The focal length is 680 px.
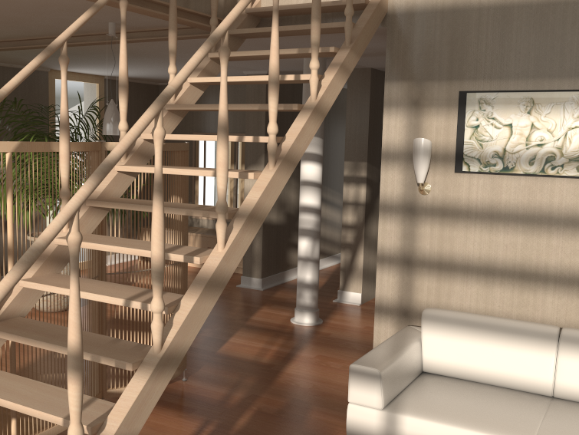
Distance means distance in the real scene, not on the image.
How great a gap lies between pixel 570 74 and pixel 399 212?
127cm

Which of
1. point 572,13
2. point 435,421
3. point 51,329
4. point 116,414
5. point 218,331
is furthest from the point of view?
point 218,331

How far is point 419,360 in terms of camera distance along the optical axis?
12.6 feet

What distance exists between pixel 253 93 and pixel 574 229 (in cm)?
429

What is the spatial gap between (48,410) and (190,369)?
250 cm

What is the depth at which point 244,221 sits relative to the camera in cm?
299

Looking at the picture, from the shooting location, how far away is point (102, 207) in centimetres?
351

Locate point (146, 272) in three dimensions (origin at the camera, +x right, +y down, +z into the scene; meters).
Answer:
(-1.76, 0.68, 8.32)

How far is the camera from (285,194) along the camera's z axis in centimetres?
793

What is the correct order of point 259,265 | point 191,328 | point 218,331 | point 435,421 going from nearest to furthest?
point 191,328, point 435,421, point 218,331, point 259,265

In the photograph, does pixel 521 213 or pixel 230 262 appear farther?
pixel 521 213

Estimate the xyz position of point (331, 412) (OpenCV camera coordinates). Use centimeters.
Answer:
(26, 121, 425)

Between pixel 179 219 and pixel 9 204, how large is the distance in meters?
1.35

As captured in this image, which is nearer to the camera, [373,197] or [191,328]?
[191,328]

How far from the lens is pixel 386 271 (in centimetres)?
446

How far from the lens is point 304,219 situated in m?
6.14

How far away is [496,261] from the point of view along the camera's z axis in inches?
162

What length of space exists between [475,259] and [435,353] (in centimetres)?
69

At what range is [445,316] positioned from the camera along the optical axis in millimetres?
3863

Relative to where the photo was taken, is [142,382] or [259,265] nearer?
[142,382]

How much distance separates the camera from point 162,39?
507cm

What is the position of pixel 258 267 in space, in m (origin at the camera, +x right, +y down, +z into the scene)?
(-0.35, 0.56, 7.60)

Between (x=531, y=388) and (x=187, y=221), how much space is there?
234 centimetres
